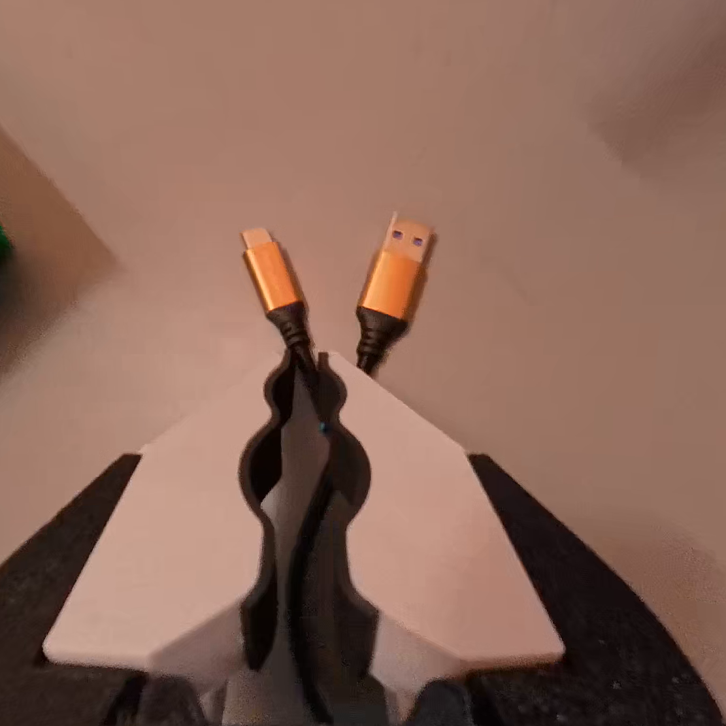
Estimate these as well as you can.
(1) How far into the scene is the point at column 625, row 184, counting from the camera? [cm] Round it. Number only.
Solution: 16
(2) From this vantage point, how far off is the table at column 361, row 23? [cm] Round it. Number only.
Solution: 18
(3) Depth estimate for the point at column 311, row 145, please. [cm] Round it. Number only.
Solution: 17
